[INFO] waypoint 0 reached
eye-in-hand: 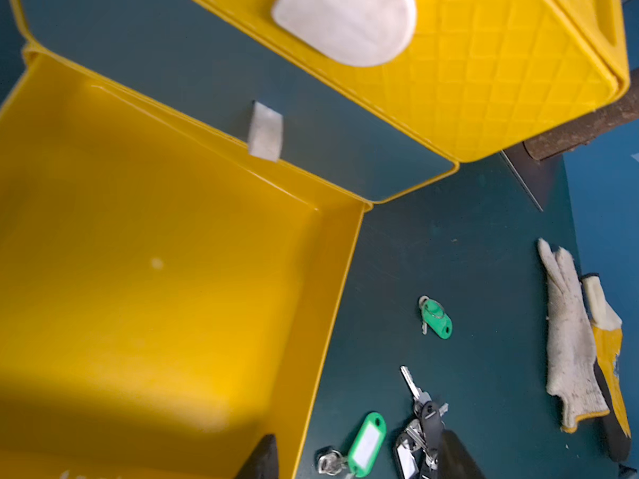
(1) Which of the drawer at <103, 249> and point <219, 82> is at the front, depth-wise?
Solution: point <219, 82>
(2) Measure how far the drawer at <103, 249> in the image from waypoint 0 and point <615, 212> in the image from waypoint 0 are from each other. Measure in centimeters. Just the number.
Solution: 68.0
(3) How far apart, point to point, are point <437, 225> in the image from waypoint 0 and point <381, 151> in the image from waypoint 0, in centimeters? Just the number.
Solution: 21.6
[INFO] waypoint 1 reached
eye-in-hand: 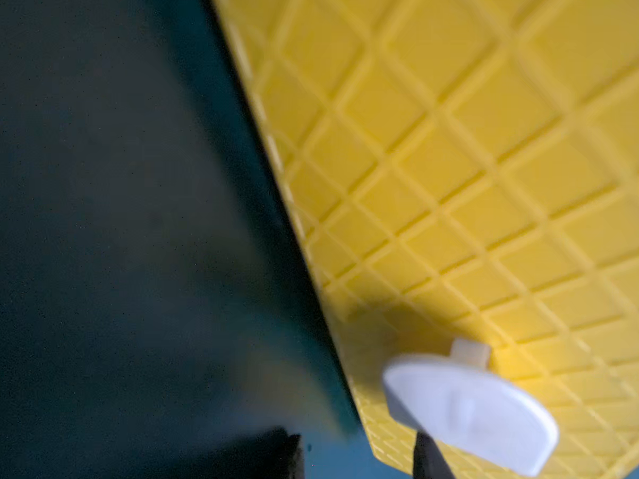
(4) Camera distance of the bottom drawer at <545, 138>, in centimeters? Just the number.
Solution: 4.2
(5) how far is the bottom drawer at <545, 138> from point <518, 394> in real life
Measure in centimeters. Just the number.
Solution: 4.6
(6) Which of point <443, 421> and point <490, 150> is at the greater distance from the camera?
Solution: point <443, 421>
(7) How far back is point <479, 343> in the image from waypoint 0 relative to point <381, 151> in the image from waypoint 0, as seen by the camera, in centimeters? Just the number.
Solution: 20.1
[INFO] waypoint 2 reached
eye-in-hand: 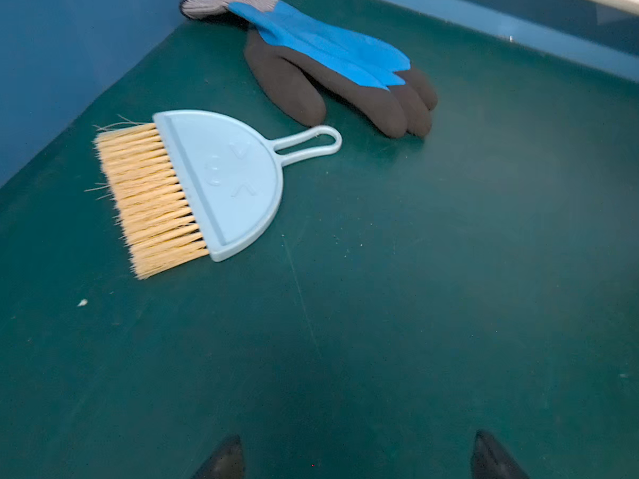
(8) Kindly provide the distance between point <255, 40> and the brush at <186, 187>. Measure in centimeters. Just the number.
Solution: 14.6
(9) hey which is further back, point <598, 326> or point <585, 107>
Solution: point <585, 107>
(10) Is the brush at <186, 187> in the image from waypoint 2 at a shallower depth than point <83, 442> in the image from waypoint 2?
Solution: No
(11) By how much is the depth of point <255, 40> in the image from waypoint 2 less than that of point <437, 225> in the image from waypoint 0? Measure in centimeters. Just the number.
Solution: 6.2
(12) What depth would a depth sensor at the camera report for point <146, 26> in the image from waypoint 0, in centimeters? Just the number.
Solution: 13.1
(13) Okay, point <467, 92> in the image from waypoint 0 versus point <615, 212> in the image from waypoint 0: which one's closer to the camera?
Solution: point <467, 92> in the image from waypoint 0
